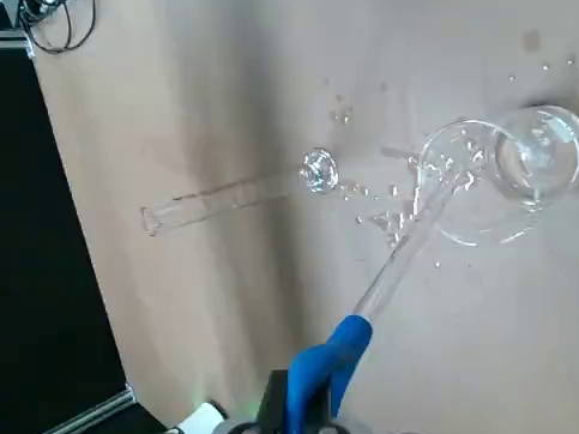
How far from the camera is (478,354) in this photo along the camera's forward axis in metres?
0.488

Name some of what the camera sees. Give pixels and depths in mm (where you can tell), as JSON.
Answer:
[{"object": "clear tube", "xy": [405, 246]}, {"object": "beaker", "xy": [505, 175]}, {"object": "blue bulb", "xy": [329, 367], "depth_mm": 143}]

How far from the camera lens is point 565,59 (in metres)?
0.354

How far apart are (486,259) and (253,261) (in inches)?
16.70

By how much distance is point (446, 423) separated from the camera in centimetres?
54.9

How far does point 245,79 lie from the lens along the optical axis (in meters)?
0.673

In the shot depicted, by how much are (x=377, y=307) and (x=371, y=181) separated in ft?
0.547

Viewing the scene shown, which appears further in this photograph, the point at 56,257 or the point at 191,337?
the point at 56,257

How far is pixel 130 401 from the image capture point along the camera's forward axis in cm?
162.1

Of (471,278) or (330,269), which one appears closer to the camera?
(471,278)

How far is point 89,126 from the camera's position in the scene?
119.6 centimetres

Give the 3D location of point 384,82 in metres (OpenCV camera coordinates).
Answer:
(0.102, -0.144, 0.493)

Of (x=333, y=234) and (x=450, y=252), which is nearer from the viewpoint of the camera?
(x=450, y=252)

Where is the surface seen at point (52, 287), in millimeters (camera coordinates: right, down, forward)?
(-719, 215, 1462)

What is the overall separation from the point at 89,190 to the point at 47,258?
11.27 inches

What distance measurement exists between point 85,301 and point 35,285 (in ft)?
0.512

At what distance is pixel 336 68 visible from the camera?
53.8 cm

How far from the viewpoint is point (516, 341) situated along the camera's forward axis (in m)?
0.450
